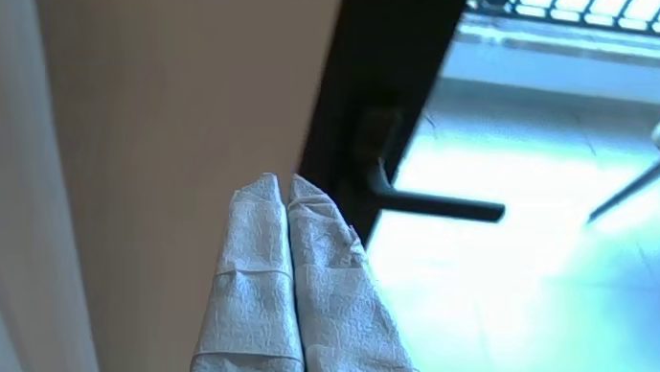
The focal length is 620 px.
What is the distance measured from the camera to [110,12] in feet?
1.146

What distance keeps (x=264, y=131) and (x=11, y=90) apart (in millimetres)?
171

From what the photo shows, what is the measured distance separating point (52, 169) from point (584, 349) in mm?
1285

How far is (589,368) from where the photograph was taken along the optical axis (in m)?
1.354

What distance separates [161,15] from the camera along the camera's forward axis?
1.166 ft

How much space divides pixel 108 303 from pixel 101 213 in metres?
0.114

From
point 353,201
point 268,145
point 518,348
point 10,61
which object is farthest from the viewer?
point 518,348

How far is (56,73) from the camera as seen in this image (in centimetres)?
37.0

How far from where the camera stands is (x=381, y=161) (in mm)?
549

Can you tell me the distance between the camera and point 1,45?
27.7cm

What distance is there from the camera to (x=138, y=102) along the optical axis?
0.391 meters

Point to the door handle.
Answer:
(430, 208)

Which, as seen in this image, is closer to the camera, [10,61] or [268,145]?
[10,61]

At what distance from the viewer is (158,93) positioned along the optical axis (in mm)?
389

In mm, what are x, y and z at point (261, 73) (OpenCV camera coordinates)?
(-43, -68, 390)

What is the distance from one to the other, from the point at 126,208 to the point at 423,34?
254mm

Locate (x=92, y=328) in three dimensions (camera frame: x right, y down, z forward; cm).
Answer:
(-22.3, 13.5, 55.3)

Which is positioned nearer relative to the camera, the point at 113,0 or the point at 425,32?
the point at 113,0
